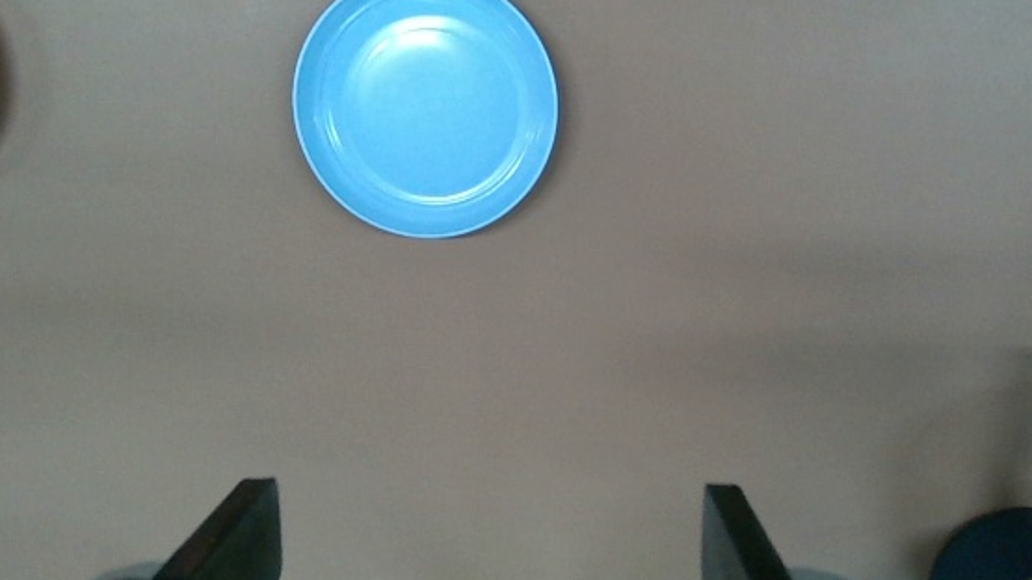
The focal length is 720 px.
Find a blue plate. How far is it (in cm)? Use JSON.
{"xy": [426, 103], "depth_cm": 55.3}
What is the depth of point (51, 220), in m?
0.59
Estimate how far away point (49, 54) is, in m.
0.56
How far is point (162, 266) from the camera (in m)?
0.59
